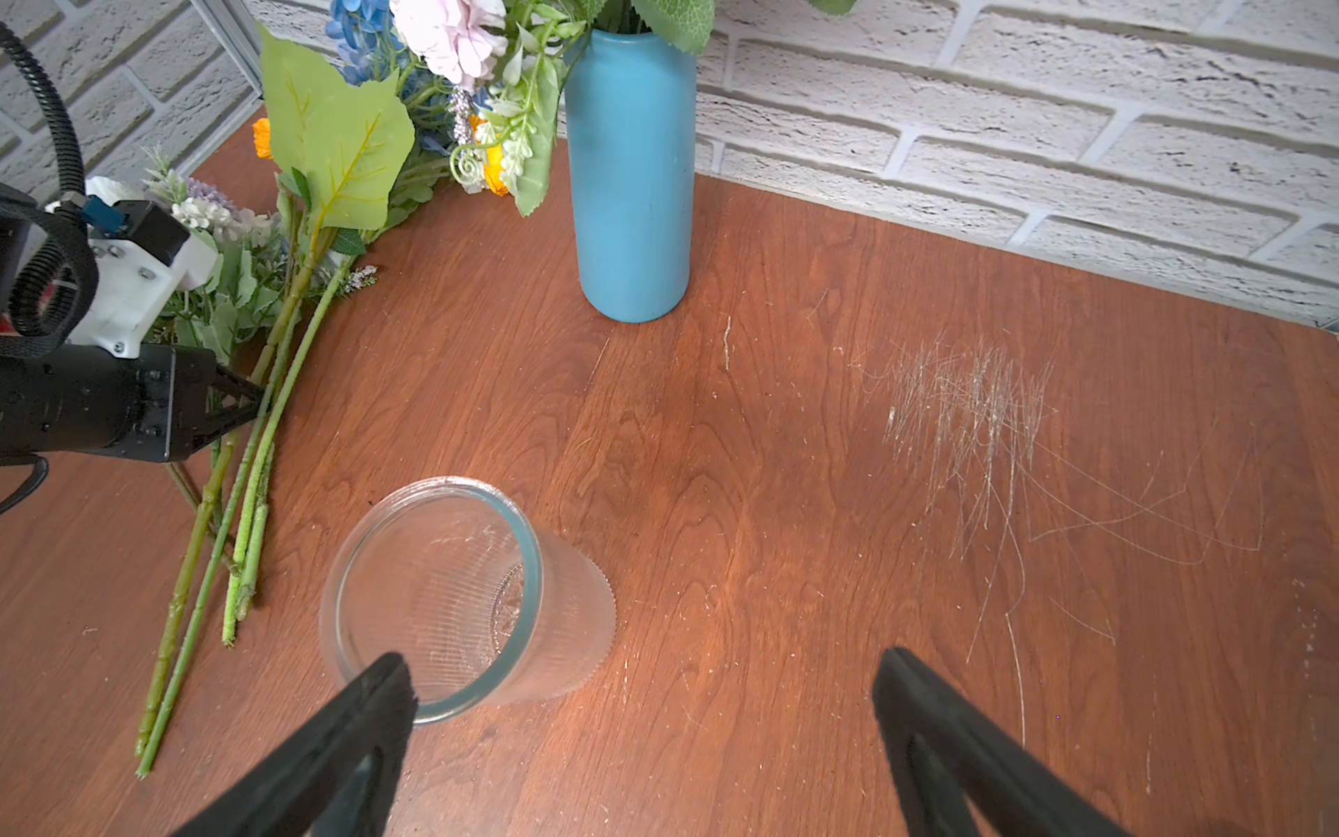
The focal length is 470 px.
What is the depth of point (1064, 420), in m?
0.38
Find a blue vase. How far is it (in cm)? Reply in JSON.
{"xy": [634, 79], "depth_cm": 24.7}
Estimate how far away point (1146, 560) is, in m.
0.33
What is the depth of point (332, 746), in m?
0.07
